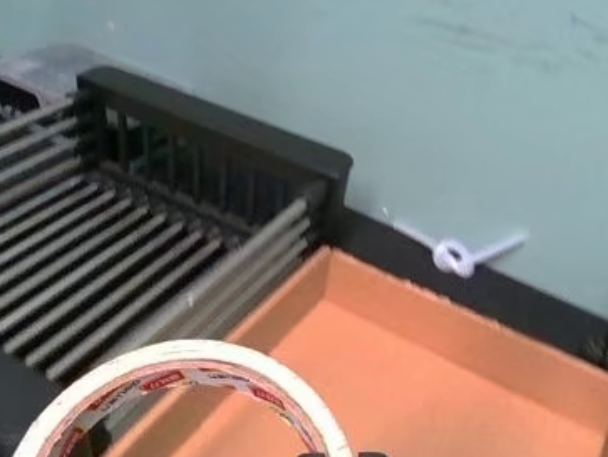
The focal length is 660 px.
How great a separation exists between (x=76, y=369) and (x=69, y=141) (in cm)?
19.1

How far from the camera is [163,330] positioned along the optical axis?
0.294 metres

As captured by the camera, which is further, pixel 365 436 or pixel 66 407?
pixel 365 436

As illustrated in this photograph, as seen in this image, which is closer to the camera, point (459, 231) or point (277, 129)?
point (277, 129)

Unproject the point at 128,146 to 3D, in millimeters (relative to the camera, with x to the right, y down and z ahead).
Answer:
(-130, -60, 497)

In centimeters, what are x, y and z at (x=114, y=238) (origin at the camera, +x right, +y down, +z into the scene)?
(-13.0, 0.7, 45.7)

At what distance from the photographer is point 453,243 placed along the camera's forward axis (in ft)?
1.556

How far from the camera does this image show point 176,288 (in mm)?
424

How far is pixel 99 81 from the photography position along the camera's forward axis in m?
0.474

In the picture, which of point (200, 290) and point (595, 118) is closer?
point (200, 290)

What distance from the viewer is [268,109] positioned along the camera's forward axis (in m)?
0.539

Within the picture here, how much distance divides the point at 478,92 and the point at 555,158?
0.065 meters

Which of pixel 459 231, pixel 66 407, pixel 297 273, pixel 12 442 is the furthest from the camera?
pixel 459 231

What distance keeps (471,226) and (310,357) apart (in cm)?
16.6

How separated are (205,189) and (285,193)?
75mm

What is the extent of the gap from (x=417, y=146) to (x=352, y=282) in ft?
0.397

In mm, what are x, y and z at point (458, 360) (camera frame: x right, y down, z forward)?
(93, 80, 393)

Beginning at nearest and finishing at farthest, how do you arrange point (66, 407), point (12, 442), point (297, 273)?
point (66, 407) → point (12, 442) → point (297, 273)

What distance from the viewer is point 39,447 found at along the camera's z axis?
17.4 centimetres

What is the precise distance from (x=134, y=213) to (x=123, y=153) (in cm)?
5.0

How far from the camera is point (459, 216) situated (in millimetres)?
479

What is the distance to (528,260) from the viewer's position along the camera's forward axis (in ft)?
1.513

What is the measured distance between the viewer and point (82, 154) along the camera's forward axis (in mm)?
496
